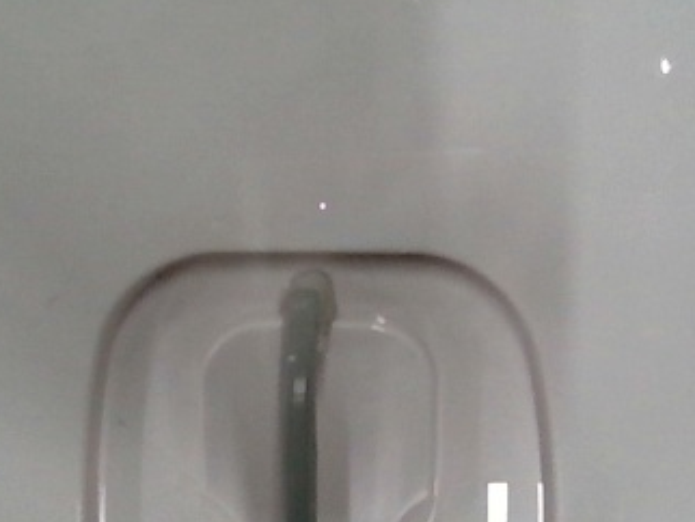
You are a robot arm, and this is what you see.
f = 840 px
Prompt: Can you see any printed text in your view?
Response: No, I can't see any printed text.

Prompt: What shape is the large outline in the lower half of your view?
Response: It looks like a square or rectangle with rounded corners, cut off by the bottom of the picture.

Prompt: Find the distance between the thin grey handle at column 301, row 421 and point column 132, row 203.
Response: 5.5 centimeters

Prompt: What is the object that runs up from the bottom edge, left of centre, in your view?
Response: It is a dark grey-green bar that looks like a handle, though I can't be sure what it is.

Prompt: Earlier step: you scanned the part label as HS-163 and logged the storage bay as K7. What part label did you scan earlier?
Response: The part label I scanned was HS-163.

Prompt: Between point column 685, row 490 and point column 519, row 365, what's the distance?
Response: 4.1 centimeters

